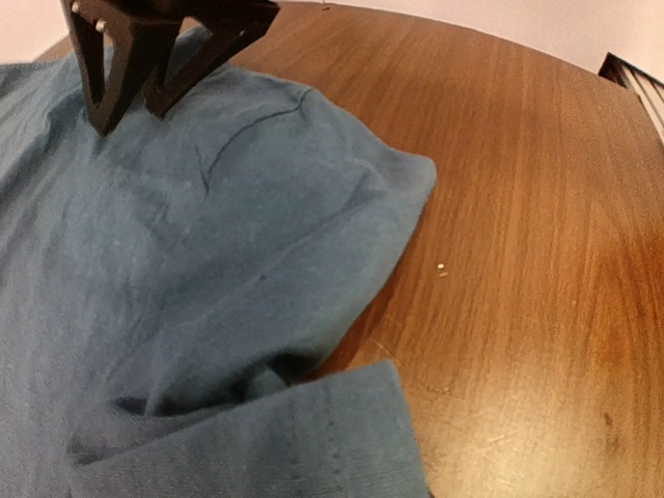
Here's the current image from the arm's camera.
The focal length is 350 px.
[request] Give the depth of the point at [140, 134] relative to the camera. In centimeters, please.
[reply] ~16.6 cm
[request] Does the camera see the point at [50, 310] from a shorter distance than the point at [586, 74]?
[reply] yes
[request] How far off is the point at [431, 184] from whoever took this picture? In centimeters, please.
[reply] ~13.8 cm
